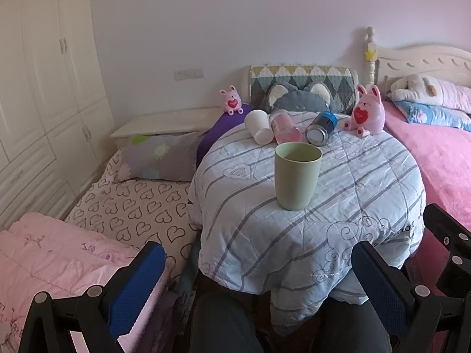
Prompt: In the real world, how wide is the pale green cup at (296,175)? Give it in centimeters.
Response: 7.0 centimeters

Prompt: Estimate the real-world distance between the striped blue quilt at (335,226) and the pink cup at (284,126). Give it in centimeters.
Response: 29.2 centimeters

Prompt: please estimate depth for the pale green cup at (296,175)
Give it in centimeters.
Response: 34.2 centimeters

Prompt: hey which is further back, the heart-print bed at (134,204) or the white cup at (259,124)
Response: the heart-print bed

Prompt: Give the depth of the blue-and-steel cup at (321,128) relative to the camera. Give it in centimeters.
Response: 54.5 centimeters

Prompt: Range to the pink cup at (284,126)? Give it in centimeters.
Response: 54.9 centimeters

